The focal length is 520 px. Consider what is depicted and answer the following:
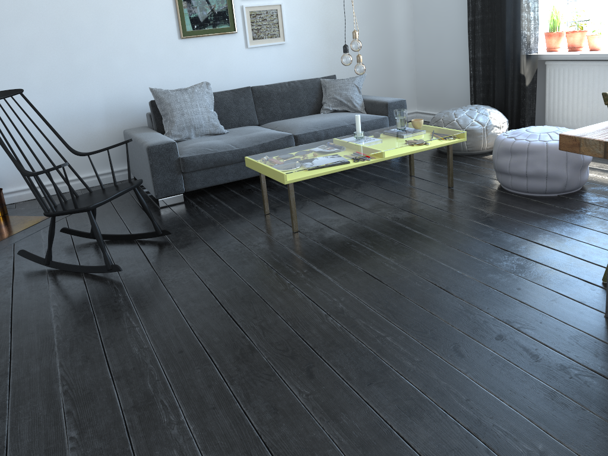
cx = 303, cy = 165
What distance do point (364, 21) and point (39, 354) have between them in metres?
4.68

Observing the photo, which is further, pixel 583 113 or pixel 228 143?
pixel 583 113

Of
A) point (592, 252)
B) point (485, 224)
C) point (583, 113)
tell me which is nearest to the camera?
point (592, 252)

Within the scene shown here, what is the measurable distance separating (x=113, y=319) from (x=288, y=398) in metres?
1.02

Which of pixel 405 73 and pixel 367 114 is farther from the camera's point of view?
pixel 405 73

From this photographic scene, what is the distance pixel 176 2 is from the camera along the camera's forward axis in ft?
15.7

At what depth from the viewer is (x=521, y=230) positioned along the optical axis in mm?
2875

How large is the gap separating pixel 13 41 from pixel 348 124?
9.32 ft

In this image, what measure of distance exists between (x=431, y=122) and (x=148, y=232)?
8.85 feet

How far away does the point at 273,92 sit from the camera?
499cm

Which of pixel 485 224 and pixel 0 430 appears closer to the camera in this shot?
pixel 0 430

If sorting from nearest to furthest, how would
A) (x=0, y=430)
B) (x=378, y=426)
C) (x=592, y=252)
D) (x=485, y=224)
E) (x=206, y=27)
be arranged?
(x=378, y=426), (x=0, y=430), (x=592, y=252), (x=485, y=224), (x=206, y=27)

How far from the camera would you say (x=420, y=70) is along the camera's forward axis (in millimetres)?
6148

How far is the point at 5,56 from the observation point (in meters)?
4.24

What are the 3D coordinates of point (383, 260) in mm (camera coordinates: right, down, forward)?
(408, 483, 2668)

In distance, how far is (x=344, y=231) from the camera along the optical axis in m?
3.11

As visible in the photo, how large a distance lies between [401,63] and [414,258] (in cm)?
388

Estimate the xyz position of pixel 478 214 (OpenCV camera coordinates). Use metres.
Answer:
(1.06, 0.29, 3.17)

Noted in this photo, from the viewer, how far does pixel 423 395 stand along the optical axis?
1.69 metres

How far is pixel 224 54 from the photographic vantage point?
5.10 meters

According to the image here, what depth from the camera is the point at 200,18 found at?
16.2ft

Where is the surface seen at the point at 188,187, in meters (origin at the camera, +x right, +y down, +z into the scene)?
(-0.88, 0.17, 3.97)

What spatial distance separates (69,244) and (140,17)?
2.27 m
